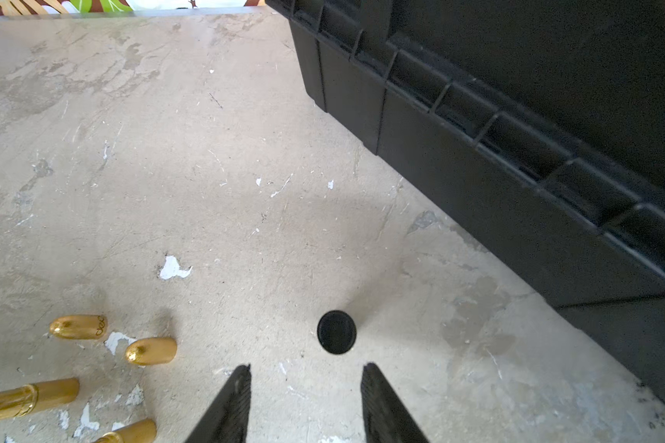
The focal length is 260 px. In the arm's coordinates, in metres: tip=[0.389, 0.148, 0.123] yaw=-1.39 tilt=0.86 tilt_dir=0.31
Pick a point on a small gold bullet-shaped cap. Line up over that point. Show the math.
Small gold bullet-shaped cap: at (151, 351)
Where the gripper would land: (326, 362)
Error right in the image ≈ -0.128 m
Error up in the image ≈ 0.006 m
Image right, in the arm's axes = (cos(yaw), sin(yaw)) = (cos(-1.39), sin(-1.39)) = (0.180, -0.984)
Image up, in the arm's axes = (-sin(yaw), cos(yaw)) = (0.984, 0.180)
Move = error right × image right + error up × image up = -0.128 × (0.180, -0.984) + 0.006 × (0.984, 0.180) = (-0.017, 0.127) m
Target = tip + move = (0.389, 0.148) + (-0.017, 0.127) = (0.372, 0.275) m
Distance to move = √((-0.017)² + 0.127²) = 0.128 m
Already lined up (within 0.02 m)? 0.128 ≥ 0.02, so no
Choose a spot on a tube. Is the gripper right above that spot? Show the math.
Tube: at (41, 396)
Where the gripper would land: (326, 362)
Error right in the image ≈ -0.211 m
Error up in the image ≈ -0.024 m
Image right, in the arm's axes = (cos(yaw), sin(yaw)) = (cos(-1.39), sin(-1.39)) = (0.180, -0.984)
Image up, in the arm's axes = (-sin(yaw), cos(yaw)) = (0.984, 0.180)
Move = error right × image right + error up × image up = -0.211 × (0.180, -0.984) + (-0.024) × (0.984, 0.180) = (-0.062, 0.203) m
Target = tip + move = (0.389, 0.148) + (-0.062, 0.203) = (0.327, 0.351) m
Distance to move = √((-0.062)² + 0.203²) = 0.212 m
Lined up (within 0.02 m)? 0.212 ≥ 0.02, so no
